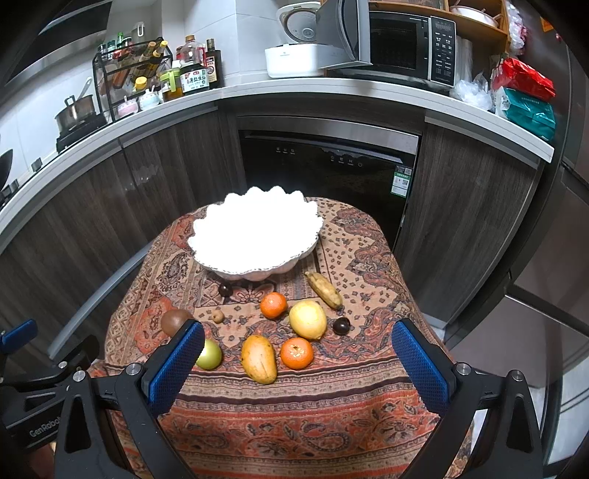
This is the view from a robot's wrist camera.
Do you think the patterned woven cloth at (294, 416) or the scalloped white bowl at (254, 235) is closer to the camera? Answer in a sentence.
Between the patterned woven cloth at (294, 416) and the scalloped white bowl at (254, 235), the one that comes first in depth is the patterned woven cloth.
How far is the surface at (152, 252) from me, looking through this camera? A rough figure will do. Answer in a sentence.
The depth of the surface at (152, 252) is 51 cm.
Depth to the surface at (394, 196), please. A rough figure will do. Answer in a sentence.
The scene depth at the surface at (394, 196) is 57 cm.
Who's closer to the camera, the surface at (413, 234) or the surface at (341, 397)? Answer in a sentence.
Looking at the surface at (413, 234) and the surface at (341, 397), the camera sits closer to the surface at (341, 397).
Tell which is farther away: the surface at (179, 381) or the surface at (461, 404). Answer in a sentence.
As for the surface at (179, 381) and the surface at (461, 404), the farther away is the surface at (179, 381).
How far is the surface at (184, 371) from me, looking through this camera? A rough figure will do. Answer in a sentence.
The surface at (184, 371) lies at roughly 8 cm from the camera.
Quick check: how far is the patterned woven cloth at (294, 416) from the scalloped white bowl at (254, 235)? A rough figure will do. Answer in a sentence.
The patterned woven cloth at (294, 416) and the scalloped white bowl at (254, 235) sit about 39 cm from each other.
